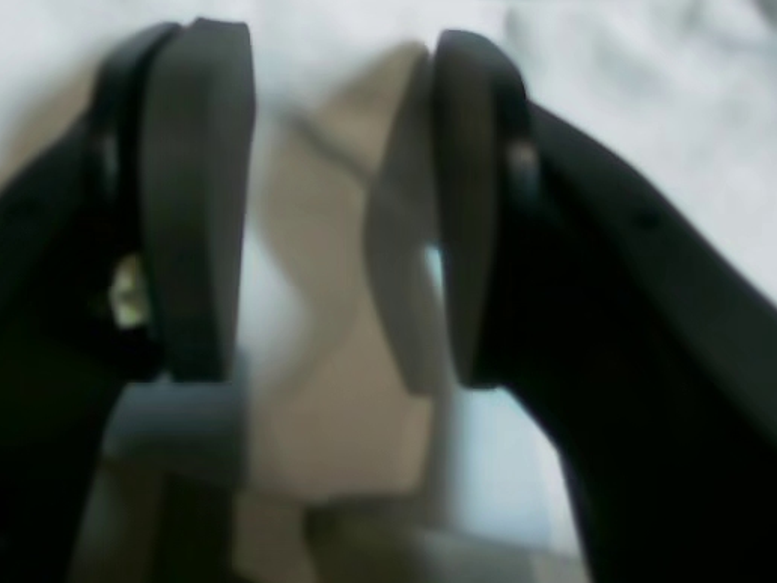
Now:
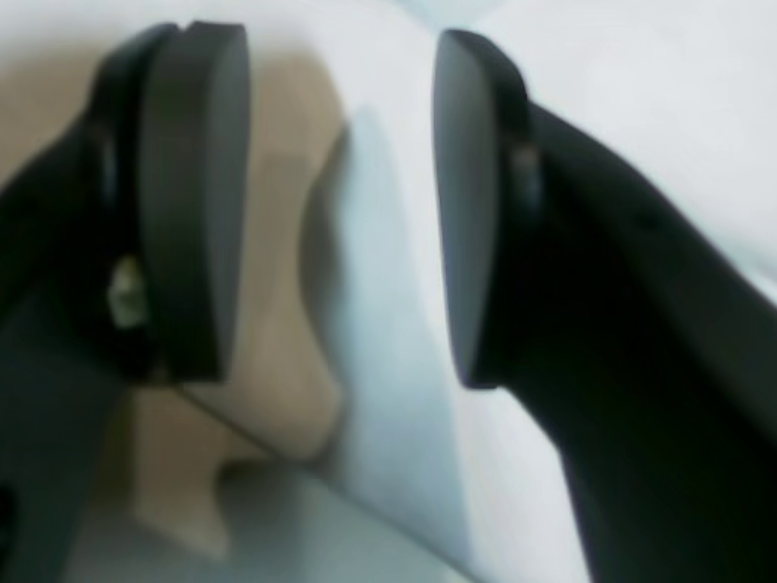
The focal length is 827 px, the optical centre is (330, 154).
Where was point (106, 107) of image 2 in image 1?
on the gripper
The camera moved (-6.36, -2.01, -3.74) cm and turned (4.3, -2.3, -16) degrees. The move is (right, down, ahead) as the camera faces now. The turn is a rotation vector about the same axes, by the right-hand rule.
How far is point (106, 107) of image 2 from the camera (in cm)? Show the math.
In image 1: it moves with the camera, so can't triangulate
Depth ≈ 8.9 cm
